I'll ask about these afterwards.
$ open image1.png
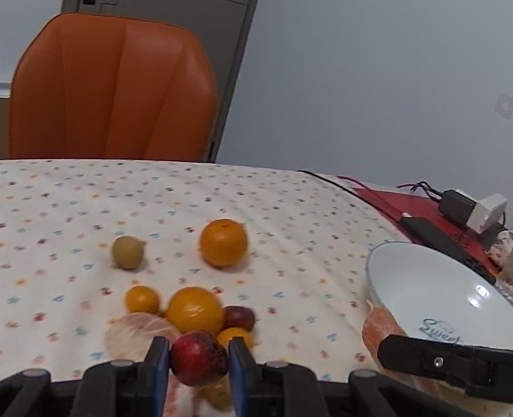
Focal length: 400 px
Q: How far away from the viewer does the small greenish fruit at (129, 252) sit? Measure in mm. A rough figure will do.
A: 304 mm
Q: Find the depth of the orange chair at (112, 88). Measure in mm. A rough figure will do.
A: 913 mm
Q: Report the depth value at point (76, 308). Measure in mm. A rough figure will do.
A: 253 mm
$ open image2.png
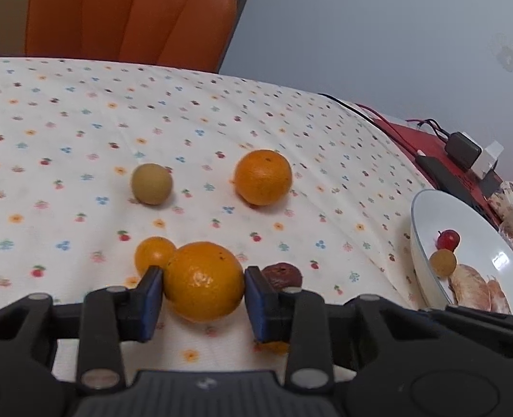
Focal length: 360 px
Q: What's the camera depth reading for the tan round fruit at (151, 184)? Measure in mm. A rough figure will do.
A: 218 mm
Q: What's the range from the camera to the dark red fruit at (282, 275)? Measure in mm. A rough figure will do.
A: 204 mm
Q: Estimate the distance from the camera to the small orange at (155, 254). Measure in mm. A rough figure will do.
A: 180 mm
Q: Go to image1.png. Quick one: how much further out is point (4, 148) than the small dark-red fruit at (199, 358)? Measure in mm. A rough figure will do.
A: 1342 mm
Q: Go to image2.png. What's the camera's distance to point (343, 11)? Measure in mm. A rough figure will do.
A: 1177 mm
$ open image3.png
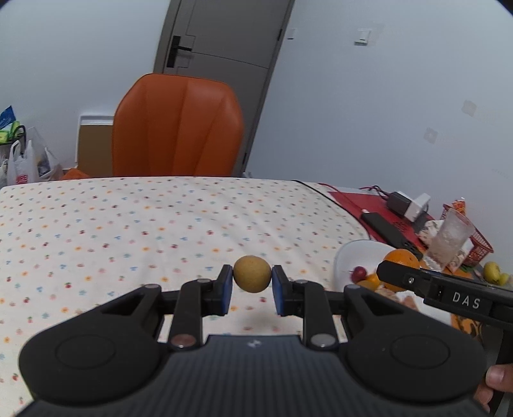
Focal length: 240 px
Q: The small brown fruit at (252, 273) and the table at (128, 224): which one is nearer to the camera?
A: the small brown fruit
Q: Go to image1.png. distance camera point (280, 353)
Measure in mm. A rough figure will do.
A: 278 mm
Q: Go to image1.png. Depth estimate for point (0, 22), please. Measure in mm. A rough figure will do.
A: 1328 mm
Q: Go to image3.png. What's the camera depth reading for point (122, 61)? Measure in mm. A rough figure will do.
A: 1196 mm
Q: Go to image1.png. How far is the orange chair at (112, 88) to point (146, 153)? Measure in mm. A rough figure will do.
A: 187 mm
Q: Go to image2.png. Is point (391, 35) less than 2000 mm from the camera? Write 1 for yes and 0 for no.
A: 1
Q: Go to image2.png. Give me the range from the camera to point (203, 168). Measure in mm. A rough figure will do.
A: 279 mm
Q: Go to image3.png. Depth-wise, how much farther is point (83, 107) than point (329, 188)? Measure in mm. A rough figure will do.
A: 664 mm
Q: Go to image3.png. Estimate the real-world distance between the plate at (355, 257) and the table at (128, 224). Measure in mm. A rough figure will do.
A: 329 mm
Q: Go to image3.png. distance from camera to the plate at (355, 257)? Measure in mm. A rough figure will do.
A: 325 mm
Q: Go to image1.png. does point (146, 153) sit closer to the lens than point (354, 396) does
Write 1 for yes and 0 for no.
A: 0
